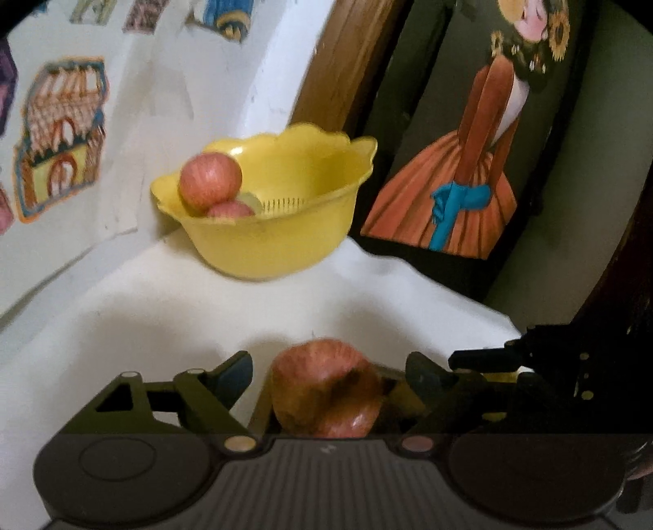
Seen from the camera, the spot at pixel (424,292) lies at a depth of 16 inches.
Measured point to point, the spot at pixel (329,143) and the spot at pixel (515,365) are 11 inches apart.
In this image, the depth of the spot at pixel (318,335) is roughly 10 inches.
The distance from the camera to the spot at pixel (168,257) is 11 inches.
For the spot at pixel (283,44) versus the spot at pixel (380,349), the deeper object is the spot at pixel (283,44).
